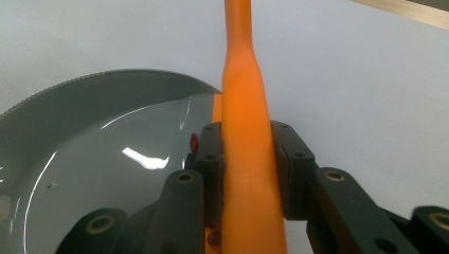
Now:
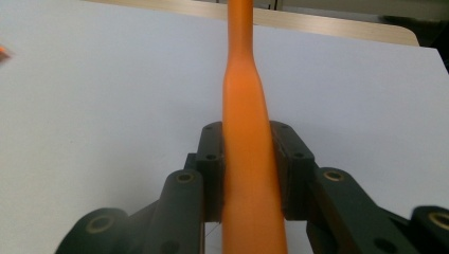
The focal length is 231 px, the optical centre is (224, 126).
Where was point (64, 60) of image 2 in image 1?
[269, 50]
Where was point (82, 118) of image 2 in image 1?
[325, 141]
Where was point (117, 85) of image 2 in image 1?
[352, 102]
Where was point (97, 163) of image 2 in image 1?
hidden
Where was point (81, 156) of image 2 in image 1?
hidden
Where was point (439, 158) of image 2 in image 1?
out of view
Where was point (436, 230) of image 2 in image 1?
on the gripper
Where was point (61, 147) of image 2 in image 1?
hidden
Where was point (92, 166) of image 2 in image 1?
hidden
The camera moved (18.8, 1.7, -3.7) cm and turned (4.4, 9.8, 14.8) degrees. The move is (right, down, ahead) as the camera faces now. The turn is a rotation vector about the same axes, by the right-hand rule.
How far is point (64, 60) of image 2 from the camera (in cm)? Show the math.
In image 1: (269, 50)
Lens distortion: small
Corrected for the turn = (269, 50) rotated by (-4.4, -9.8, -14.8) degrees = (211, 66)
Parallax in x = 211 - 64 = 147 px
Pixels from centre = 211 - 224 = -13 px
Depth = (focal length * move right - pixels from centre * move ahead) / parallax = (231 * 18.8 - (-13) * (-3.7)) / 147 = (4342.8 - 48.1) / 147 = 4294.7 / 147 = 29.2 cm
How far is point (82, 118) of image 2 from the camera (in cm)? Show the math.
In image 1: (325, 141)
Lens distortion: small
Corrected for the turn = (325, 141) rotated by (-4.4, -9.8, -14.8) degrees = (284, 137)
Parallax in x = 284 - 82 = 202 px
Pixels from centre = 284 - 224 = 60 px
Depth = (focal length * move right - pixels from centre * move ahead) / parallax = (231 * 18.8 - 60 * (-3.7)) / 202 = (4342.8 - (-222)) / 202 = 4564.8 / 202 = 22.6 cm
